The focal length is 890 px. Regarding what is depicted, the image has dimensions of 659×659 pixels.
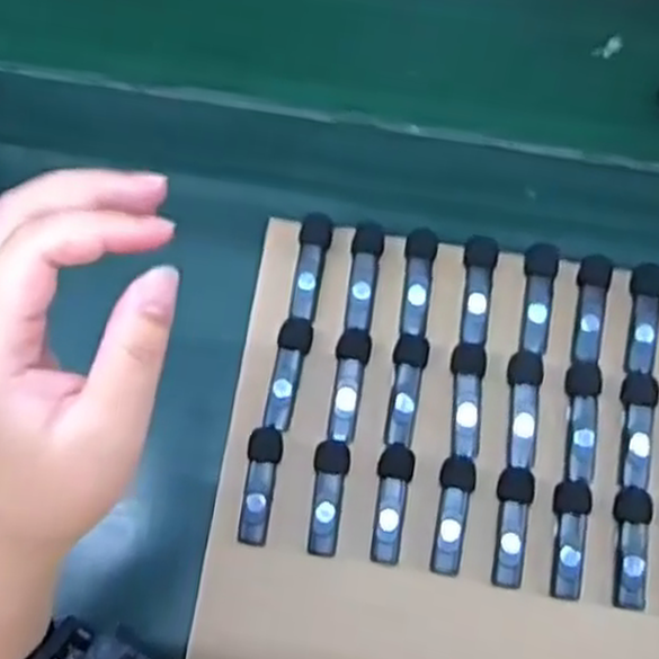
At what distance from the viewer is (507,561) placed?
18.82 inches

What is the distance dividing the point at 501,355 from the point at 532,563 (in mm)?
117

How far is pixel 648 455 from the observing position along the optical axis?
0.496 metres

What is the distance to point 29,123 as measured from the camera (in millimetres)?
570

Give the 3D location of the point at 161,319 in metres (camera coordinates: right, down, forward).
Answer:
(-0.053, -0.003, 0.277)

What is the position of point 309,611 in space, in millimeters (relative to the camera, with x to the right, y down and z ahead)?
(-11, 154, 479)

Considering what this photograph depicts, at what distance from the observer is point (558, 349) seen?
514mm

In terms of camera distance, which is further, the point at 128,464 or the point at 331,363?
the point at 331,363

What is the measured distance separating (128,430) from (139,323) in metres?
0.035

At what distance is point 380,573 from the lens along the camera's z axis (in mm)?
480

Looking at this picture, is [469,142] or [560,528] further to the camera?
[469,142]

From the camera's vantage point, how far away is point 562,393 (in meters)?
0.507

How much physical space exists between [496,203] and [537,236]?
3.6 cm

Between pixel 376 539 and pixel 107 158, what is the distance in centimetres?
30.2

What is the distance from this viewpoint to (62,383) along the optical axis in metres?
0.277

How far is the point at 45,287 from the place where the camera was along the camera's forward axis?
0.263 m

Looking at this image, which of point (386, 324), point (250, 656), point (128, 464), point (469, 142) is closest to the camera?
point (128, 464)

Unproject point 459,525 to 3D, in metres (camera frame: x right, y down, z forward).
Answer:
(0.070, 0.106, 0.482)

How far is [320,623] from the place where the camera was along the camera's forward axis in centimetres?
47.8

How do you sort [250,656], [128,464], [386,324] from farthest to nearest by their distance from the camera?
[386,324] → [250,656] → [128,464]

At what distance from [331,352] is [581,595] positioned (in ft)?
0.623

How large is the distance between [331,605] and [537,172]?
11.37 inches

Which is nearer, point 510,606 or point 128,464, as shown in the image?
point 128,464
